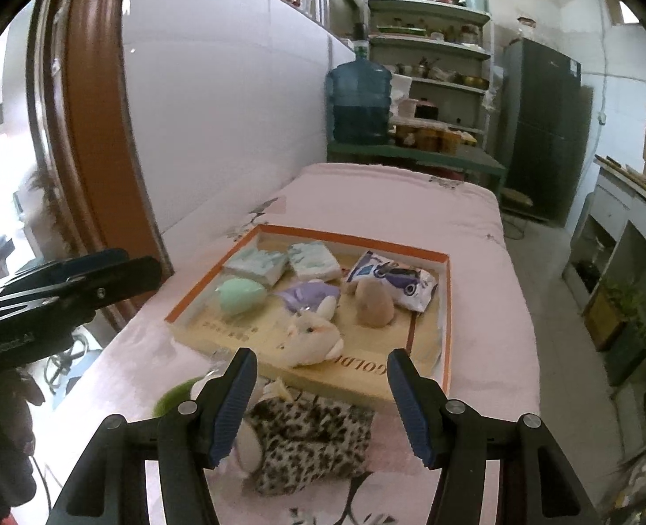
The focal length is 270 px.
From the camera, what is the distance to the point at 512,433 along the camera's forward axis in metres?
0.057

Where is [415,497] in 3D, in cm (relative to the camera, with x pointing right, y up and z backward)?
(7.5, -18.5, -14.6)

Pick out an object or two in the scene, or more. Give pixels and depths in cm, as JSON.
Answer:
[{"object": "green egg-shaped sponge", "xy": [238, 295], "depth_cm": 29.4}, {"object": "white plush rabbit", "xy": [313, 338], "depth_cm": 24.0}, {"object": "printed pouch", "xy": [395, 281], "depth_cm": 30.4}, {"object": "orange-rimmed box lid", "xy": [447, 298], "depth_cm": 29.7}, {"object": "leopard-print pouch", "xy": [311, 443], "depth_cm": 16.0}, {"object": "tan sponge", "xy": [373, 304], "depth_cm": 27.7}]

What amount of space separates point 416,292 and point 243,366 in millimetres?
240

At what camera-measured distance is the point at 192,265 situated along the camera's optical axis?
0.406 metres

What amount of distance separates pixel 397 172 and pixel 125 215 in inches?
24.75

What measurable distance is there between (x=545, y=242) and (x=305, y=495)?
213.3 centimetres

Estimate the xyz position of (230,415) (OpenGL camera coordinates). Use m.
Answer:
(-0.031, -0.051, -0.077)

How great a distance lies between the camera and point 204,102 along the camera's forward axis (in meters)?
0.385

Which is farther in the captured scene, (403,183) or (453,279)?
(403,183)

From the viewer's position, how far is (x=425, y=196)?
0.592 metres

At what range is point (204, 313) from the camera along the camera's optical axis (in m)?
0.313

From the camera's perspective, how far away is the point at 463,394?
0.220 meters

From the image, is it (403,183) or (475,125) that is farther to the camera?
(475,125)

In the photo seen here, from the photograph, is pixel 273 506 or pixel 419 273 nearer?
pixel 273 506

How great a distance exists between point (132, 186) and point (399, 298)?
372 mm

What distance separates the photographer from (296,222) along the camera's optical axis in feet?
1.651

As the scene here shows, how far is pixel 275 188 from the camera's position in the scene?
2.375 ft
